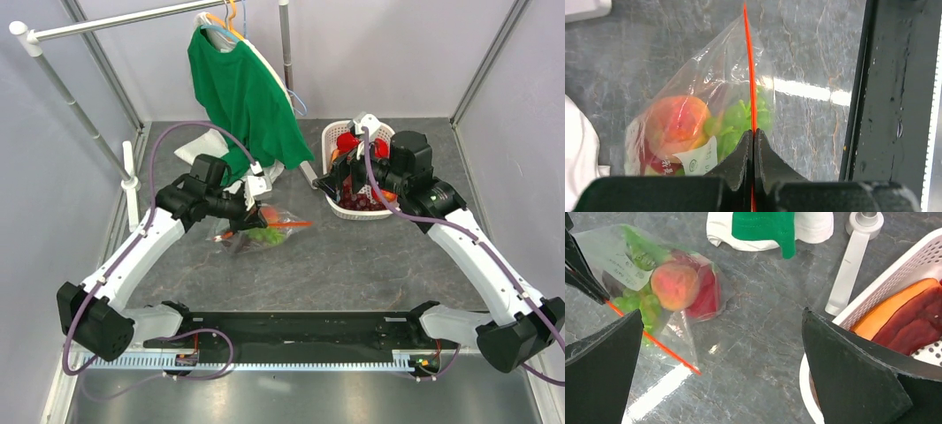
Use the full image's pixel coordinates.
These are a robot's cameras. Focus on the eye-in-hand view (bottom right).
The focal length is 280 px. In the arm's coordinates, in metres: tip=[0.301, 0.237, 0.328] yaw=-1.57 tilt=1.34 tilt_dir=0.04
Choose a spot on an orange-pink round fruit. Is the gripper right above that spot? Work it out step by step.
Orange-pink round fruit: at (674, 286)
Where the gripper would land: (753, 384)
Error right in the image: about -0.086 m
Error up in the image: about 0.103 m
Image right, in the arm's axes = (cos(yaw), sin(yaw)) = (cos(-1.57), sin(-1.57)) = (0.001, -1.000)
Image up, in the arm's axes = (-sin(yaw), cos(yaw)) = (1.000, 0.001)
Move = error right * image right + error up * image up = -0.086 * (0.001, -1.000) + 0.103 * (1.000, 0.001) = (0.103, 0.086) m
New position = tip + move = (0.301, 0.237) + (0.103, 0.086) = (0.404, 0.323) m
Distance to move = sqrt(0.103^2 + 0.086^2) = 0.134 m
Lined up (within 0.02 m)? 0.134 >= 0.02, so no
